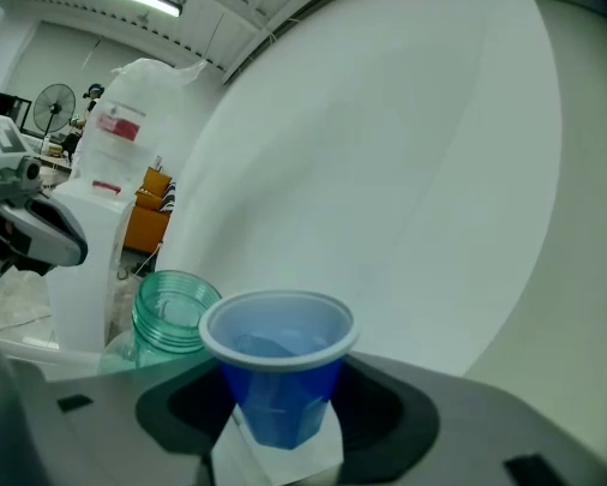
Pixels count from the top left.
<question>How much distance separates the camera from the jar at 170,310? Tell me briefly.</question>
<answer>The depth of the jar at 170,310 is 0.103 meters.</answer>
<question>How much distance separates the camera from the surface at 292,202? Tell me briefly.</question>
<answer>The depth of the surface at 292,202 is 0.247 meters.</answer>
<question>How much distance separates the camera from the cup at 280,365? Tell me briefly.</question>
<answer>The depth of the cup at 280,365 is 0.054 meters.</answer>
<question>How much distance separates the camera from the surface at 324,322? Tell me briefly.</question>
<answer>The depth of the surface at 324,322 is 0.095 meters.</answer>
<question>How much distance separates the camera from the surface at 156,261? Tell me briefly.</question>
<answer>The depth of the surface at 156,261 is 1.407 meters.</answer>
<question>How much distance separates the camera from the surface at 226,275? Tell me briefly.</question>
<answer>The depth of the surface at 226,275 is 0.309 meters.</answer>
<question>Depth reading at the surface at 175,257? Use a full sentence.</question>
<answer>The distance from the camera to the surface at 175,257 is 0.700 meters.</answer>
<question>whats closer to the camera the surface at 314,144 or the surface at 400,232
Use a full sentence.</question>
<answer>Depth-wise, of the surface at 314,144 and the surface at 400,232, the nearer is the surface at 400,232.</answer>
